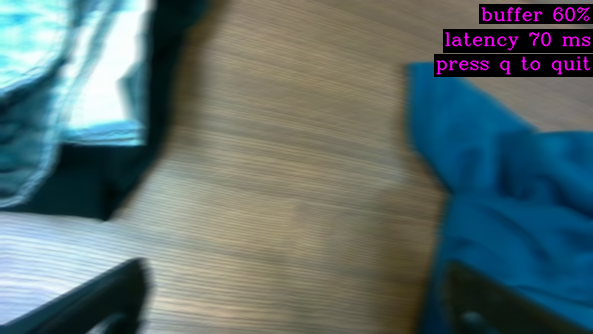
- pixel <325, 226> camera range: 25.3 centimetres
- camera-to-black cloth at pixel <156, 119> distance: 20.9 centimetres
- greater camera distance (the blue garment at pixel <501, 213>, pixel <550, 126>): pixel <550, 126>
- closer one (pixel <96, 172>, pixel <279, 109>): pixel <96, 172>
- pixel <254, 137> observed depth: 24.8 centimetres
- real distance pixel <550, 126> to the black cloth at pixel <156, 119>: 40.1 centimetres
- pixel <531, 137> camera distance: 26.7 centimetres
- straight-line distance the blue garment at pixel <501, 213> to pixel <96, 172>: 30.1 centimetres
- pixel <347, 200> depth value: 26.1 centimetres
